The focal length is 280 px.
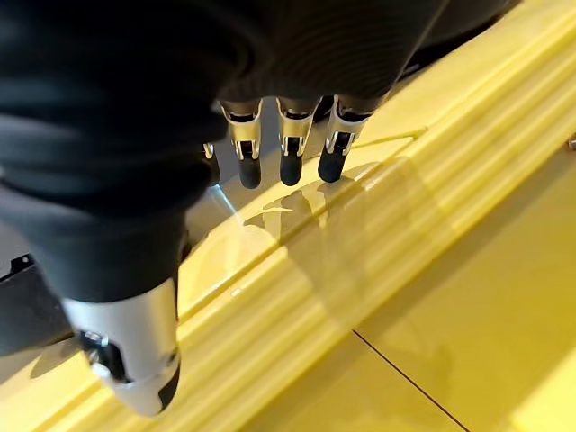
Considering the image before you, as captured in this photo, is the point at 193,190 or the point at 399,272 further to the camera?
the point at 399,272

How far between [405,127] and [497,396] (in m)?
0.123

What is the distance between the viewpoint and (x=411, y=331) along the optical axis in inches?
5.60

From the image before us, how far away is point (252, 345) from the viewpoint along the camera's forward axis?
0.370 feet

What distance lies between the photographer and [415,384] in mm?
128

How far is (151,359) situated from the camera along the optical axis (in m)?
0.072

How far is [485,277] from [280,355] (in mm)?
111

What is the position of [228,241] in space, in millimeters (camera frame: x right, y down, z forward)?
(-28, 7, 171)

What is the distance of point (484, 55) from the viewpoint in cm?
16.9

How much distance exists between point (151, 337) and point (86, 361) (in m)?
0.016

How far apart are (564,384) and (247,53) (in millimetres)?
156

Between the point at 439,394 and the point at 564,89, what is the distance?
15.2 centimetres

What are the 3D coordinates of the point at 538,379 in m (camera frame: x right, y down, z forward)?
(0.104, 0.059, 0.110)

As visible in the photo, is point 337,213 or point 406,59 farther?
point 337,213

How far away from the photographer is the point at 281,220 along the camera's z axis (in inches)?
5.39

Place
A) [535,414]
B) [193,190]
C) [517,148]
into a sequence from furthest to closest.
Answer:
[517,148], [535,414], [193,190]

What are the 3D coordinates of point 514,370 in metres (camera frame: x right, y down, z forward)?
(0.098, 0.058, 0.116)

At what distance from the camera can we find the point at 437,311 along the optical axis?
14.3cm

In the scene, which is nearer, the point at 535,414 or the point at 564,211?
the point at 535,414

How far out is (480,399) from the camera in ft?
0.375

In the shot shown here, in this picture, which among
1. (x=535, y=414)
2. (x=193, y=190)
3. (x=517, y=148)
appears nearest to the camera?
(x=193, y=190)

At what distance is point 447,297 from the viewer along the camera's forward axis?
14.6 cm

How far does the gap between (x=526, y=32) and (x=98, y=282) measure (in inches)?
9.04
